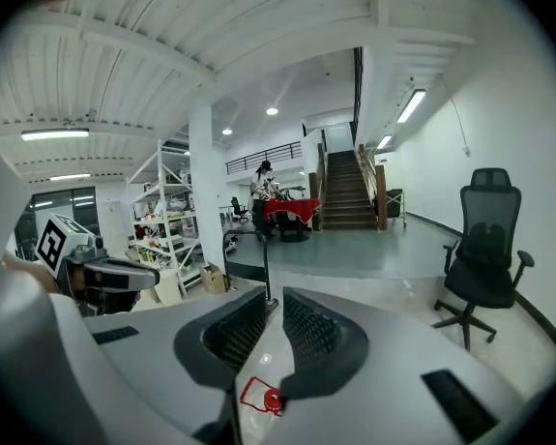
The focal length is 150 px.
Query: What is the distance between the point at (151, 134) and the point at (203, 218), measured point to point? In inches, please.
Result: About 92.2 in.
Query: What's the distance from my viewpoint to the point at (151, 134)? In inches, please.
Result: About 82.9 in.
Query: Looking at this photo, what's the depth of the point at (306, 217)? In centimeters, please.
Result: About 227.1 cm.
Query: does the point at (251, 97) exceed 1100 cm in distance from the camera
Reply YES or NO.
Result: NO.
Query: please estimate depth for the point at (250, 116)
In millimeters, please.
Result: About 5795 mm.
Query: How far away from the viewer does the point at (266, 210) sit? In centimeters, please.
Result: About 249.4 cm.
